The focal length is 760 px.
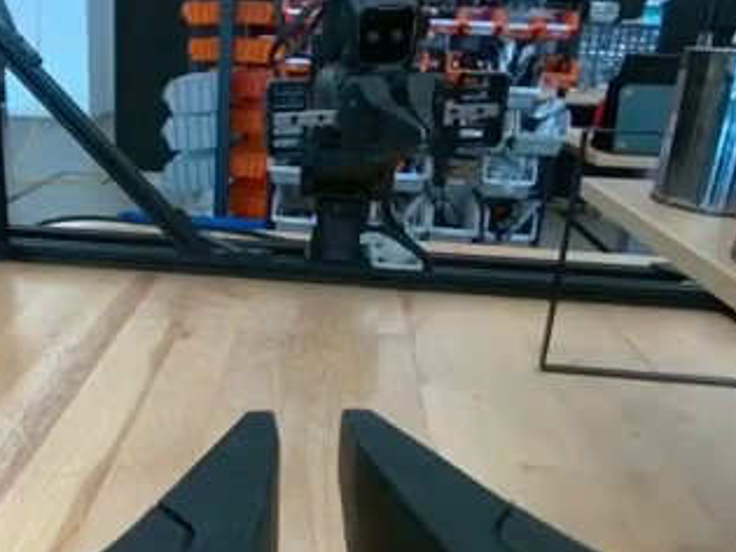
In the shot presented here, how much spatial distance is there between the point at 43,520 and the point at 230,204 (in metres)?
2.63

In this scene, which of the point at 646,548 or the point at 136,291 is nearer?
the point at 646,548

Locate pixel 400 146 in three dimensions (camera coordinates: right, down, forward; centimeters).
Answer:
(1.9, -8.7, 53.3)

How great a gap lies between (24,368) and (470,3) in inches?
85.24

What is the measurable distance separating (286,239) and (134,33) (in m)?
3.99

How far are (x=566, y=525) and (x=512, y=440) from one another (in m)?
0.09

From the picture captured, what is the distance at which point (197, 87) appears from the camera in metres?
2.86

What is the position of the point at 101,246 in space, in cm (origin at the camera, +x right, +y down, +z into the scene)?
(-27.7, -3.1, 75.9)

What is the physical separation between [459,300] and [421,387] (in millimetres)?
208

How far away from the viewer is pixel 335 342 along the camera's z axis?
62.2 cm

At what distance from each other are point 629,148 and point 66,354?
2187 mm

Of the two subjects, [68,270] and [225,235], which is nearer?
[68,270]

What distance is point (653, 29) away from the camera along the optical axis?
4799 mm

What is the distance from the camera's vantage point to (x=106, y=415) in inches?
18.48

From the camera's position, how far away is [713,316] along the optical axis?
77.3cm

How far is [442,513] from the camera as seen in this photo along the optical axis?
7.4 centimetres

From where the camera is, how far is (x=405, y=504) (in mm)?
77

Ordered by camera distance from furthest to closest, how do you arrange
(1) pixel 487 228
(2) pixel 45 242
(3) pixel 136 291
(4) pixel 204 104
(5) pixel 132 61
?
(5) pixel 132 61 > (4) pixel 204 104 > (1) pixel 487 228 > (2) pixel 45 242 > (3) pixel 136 291

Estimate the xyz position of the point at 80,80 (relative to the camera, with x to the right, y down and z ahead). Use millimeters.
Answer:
(-1865, -1272, 4748)

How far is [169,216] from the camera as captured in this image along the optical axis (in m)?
0.74

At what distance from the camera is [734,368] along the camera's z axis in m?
0.65

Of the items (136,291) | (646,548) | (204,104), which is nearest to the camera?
(646,548)

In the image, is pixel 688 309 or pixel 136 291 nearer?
pixel 136 291
